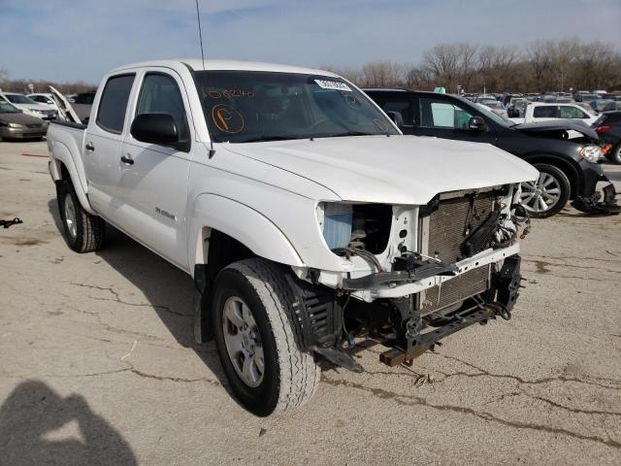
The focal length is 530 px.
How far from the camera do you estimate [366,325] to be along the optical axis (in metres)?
2.81

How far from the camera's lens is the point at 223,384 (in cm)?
334

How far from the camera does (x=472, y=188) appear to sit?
276 centimetres

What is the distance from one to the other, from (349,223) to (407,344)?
683 mm

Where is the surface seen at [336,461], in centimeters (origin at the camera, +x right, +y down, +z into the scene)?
(13, 116, 266)

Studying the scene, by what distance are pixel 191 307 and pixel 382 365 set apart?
1.81 metres

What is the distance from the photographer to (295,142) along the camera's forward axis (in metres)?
3.36

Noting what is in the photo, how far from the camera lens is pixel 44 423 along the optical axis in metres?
2.93

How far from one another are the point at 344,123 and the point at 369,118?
0.34 metres

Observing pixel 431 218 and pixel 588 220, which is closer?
pixel 431 218

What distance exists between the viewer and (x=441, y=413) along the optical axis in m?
3.04

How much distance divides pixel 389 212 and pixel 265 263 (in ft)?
2.41

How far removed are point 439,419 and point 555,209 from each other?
5642 millimetres

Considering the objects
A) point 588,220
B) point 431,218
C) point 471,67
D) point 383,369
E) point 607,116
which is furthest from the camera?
point 471,67

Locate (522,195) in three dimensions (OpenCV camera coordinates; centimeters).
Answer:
(311, -55, 770)

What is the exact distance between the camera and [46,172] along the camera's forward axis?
12.4 meters

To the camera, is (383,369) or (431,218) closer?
(431,218)

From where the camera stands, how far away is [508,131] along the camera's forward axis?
25.6ft

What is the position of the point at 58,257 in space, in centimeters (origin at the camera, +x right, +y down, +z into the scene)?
(-284, 28, 593)

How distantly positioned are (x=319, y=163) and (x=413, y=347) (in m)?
1.07

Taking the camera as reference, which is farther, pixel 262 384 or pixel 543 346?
pixel 543 346

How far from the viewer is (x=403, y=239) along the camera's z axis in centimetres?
265

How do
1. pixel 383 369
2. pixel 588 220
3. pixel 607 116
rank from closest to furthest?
pixel 383 369 → pixel 588 220 → pixel 607 116
